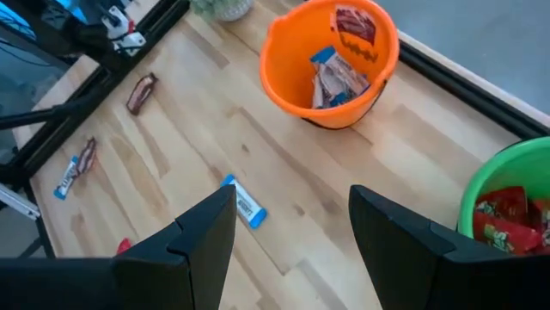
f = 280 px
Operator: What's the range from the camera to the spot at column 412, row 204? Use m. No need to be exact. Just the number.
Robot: 0.38
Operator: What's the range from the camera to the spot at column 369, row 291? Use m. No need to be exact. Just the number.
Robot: 0.37
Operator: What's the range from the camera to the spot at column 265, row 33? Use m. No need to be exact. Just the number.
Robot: 0.55
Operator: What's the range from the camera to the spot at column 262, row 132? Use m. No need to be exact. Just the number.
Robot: 0.49
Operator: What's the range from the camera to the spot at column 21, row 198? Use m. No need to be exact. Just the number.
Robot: 0.63
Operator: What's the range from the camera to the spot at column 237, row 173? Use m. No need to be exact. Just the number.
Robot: 0.49
